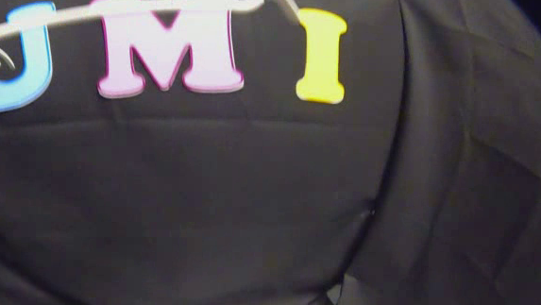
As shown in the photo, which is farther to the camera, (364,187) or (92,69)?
(364,187)

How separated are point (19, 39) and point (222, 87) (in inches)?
20.85

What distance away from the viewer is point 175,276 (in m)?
0.878

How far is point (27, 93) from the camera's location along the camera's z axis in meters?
0.552

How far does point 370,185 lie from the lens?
101.6cm

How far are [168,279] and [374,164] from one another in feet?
2.687

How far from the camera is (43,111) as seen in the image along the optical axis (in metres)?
0.580

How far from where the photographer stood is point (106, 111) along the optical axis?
642 millimetres

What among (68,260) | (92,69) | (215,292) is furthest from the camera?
(215,292)

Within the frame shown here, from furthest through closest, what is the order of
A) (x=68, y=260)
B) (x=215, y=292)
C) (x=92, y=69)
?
(x=215, y=292) > (x=68, y=260) > (x=92, y=69)

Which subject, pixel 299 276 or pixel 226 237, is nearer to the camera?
pixel 226 237

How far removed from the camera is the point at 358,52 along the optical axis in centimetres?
85.5

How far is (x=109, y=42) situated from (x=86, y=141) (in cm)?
28.9

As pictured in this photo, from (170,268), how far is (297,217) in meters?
0.453

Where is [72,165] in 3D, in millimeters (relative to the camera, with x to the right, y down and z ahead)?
(-494, 24, 642)

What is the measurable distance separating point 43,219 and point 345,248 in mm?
1051

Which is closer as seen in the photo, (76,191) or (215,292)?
(76,191)

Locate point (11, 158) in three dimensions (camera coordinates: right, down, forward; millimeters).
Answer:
(-655, -13, 572)

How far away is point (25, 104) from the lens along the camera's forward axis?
0.555 m

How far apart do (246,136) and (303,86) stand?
0.224 m

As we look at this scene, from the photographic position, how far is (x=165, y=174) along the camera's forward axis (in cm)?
74.3

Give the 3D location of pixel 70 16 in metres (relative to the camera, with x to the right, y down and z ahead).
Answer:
(-0.419, -0.405, 0.547)

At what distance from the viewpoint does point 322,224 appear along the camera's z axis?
0.997 m
